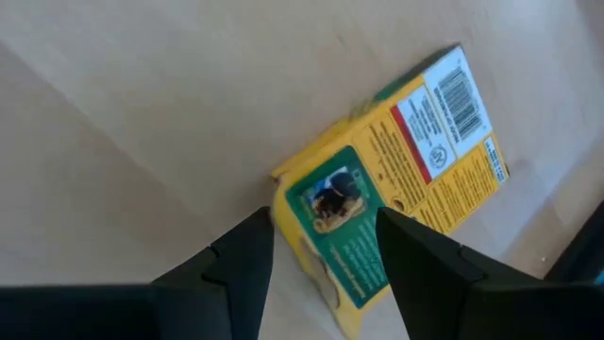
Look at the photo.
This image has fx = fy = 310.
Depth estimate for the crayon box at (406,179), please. 13 cm.
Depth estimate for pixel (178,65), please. 10 cm.
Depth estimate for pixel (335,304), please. 13 cm.
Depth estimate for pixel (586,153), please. 19 cm.
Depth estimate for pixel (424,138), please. 13 cm.
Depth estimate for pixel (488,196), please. 15 cm.
